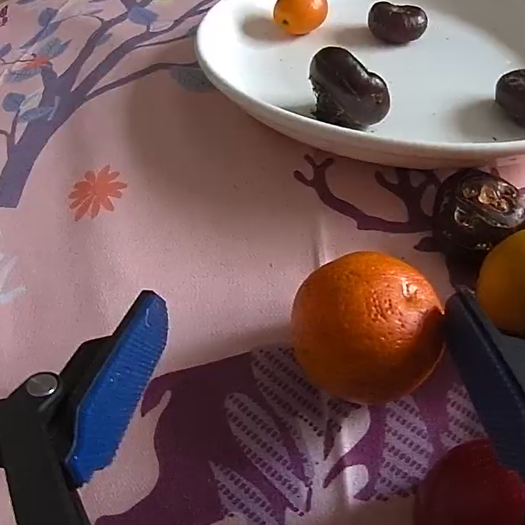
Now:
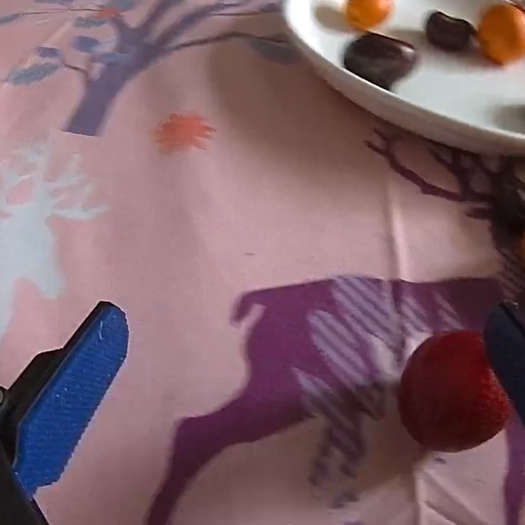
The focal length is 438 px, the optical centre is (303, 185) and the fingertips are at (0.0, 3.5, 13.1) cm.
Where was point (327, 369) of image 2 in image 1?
[245, 461]
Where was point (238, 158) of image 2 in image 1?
[151, 216]
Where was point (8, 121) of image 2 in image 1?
out of view
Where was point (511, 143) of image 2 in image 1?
[463, 155]
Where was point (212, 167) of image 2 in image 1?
[123, 231]
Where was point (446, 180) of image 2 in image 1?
[391, 207]
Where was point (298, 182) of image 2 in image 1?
[215, 236]
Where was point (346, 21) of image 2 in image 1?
[280, 29]
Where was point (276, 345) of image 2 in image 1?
[188, 437]
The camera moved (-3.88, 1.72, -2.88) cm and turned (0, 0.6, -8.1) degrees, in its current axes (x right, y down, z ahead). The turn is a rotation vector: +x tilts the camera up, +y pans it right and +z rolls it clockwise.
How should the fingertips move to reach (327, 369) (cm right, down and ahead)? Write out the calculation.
Match in image 1: (245, 461)
Lens distortion: too large to triangulate
Depth by eye ≈ 14.2 cm
Right of the camera ≈ 0.8 cm
Down from the camera ≈ 6.4 cm
Offset = (right, down, depth) - fingertips = (0.8, 6.4, 14.2) - (0.0, 3.5, 13.1) = (0.8, 2.9, 1.1) cm
Between the fingers? no
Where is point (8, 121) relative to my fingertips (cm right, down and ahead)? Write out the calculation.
Match in image 1: out of view, so can't triangulate
Depth by eye ≈ 22.0 cm
Right of the camera ≈ -18.0 cm
Down from the camera ≈ -3.9 cm
Offset = (right, down, depth) - fingertips = (-18.0, -3.9, 22.0) - (0.0, 3.5, 13.1) = (-18.0, -7.4, 8.9) cm
Between the fingers? no
